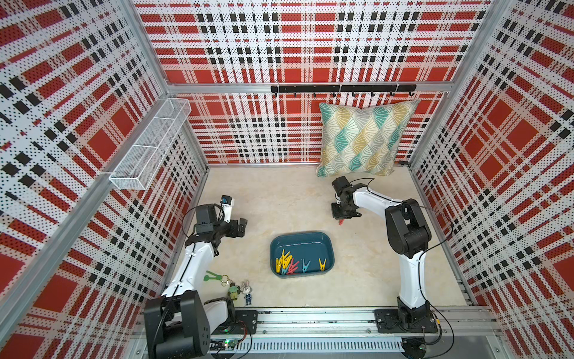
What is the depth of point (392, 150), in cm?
103.6
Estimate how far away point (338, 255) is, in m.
0.911
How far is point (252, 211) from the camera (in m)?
1.051
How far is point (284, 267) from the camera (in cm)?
85.7
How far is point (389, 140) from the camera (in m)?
0.981
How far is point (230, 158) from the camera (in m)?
1.267
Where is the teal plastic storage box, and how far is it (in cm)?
(318, 244), 93.3 cm
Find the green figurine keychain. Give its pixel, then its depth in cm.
(235, 290), 80.7 cm
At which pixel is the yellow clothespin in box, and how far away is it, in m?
(284, 261), 0.867 m
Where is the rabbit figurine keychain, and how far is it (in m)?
(246, 290), 0.798 m
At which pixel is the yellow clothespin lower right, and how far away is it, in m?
(322, 265), 0.866 m
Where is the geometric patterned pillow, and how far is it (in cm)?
(365, 140), 95.6 cm
